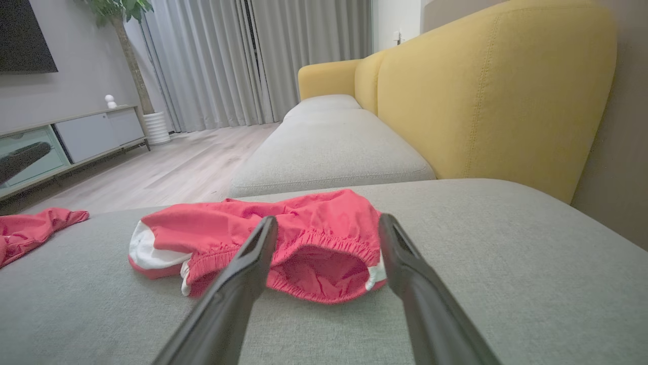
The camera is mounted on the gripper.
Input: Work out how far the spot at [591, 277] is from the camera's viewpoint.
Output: 22.8 cm from the camera.
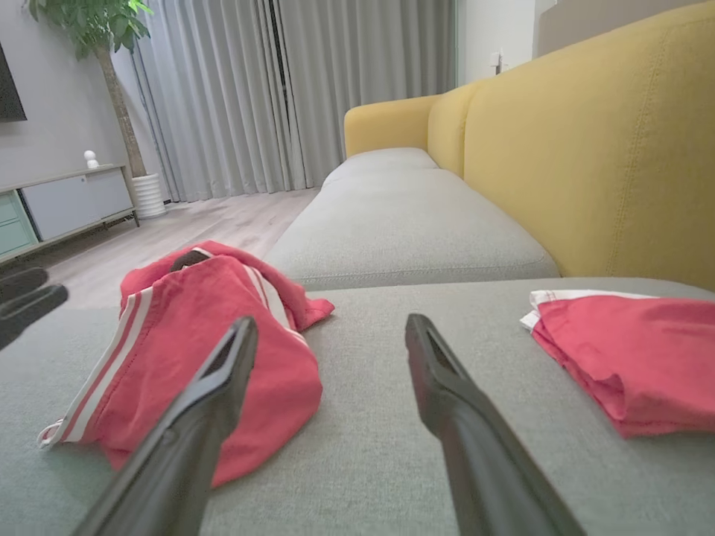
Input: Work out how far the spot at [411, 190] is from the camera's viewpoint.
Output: 109.9 cm from the camera.
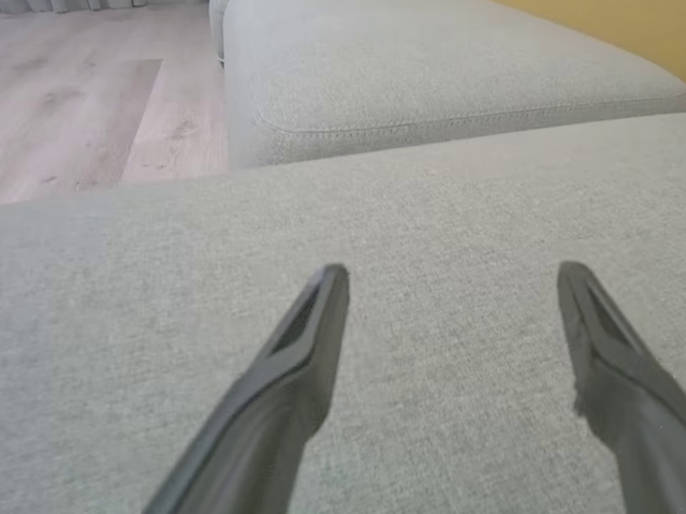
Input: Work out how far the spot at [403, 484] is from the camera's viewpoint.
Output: 13.9 cm from the camera.
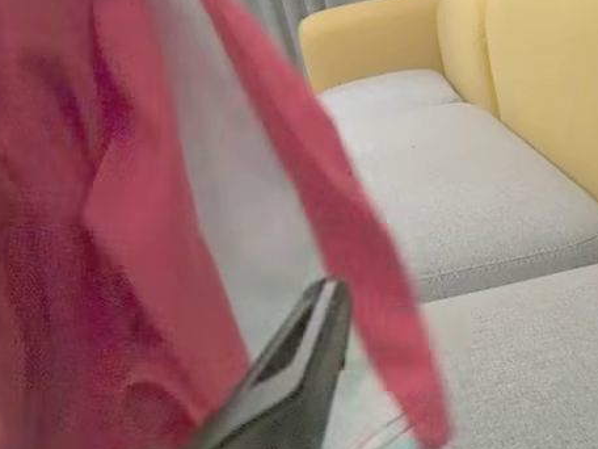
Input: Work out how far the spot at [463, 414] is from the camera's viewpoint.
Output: 33.7 cm from the camera.
